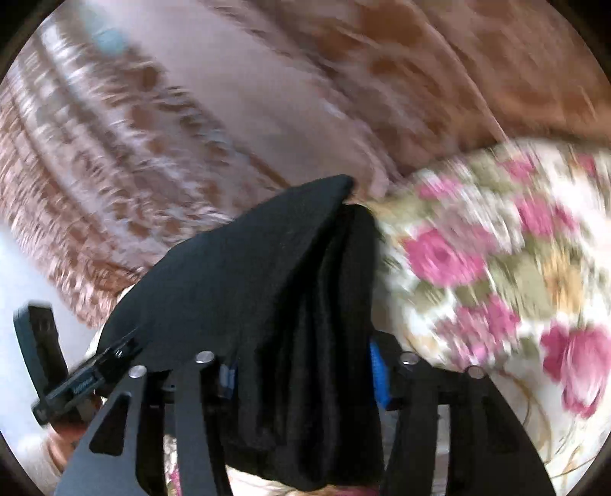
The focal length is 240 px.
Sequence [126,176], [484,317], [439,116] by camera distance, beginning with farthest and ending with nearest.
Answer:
[126,176] > [439,116] > [484,317]

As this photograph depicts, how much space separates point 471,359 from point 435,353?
0.88 inches

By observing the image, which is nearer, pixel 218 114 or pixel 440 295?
pixel 440 295

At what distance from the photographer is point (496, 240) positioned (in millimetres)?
129

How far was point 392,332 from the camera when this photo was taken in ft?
0.449

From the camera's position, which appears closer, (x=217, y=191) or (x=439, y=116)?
(x=439, y=116)

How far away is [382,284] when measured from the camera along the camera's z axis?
16.5 cm

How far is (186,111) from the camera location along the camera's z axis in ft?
0.806

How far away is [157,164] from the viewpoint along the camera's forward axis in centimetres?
24.6

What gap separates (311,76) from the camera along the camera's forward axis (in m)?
0.154

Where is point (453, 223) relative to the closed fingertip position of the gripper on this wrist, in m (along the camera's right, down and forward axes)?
(0.117, -0.062, 0.031)

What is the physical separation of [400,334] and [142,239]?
0.464 metres

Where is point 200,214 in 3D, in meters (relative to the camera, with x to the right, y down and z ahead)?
(-0.169, -0.067, 0.348)

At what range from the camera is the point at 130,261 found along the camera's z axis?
1.453ft

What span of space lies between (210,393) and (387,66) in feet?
0.881

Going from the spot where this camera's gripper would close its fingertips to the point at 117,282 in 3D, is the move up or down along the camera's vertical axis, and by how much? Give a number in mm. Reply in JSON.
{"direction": "down", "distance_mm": 48}

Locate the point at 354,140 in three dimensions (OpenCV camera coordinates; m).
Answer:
(0.045, -0.105, 0.192)

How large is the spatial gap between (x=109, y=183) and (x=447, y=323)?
0.492m

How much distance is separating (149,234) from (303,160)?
336mm

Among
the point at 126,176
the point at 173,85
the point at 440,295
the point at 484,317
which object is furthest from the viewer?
the point at 126,176

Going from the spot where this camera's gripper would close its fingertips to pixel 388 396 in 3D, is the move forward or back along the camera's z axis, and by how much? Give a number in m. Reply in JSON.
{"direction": "back", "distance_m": 0.064}

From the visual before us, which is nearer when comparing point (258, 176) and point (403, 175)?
point (403, 175)

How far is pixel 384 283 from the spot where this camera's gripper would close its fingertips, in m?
0.069

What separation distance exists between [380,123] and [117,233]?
1.656 ft

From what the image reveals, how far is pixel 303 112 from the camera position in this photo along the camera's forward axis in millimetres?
177

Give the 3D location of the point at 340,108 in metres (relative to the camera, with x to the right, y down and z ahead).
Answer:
(0.030, -0.129, 0.174)

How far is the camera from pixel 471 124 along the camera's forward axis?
0.611 ft
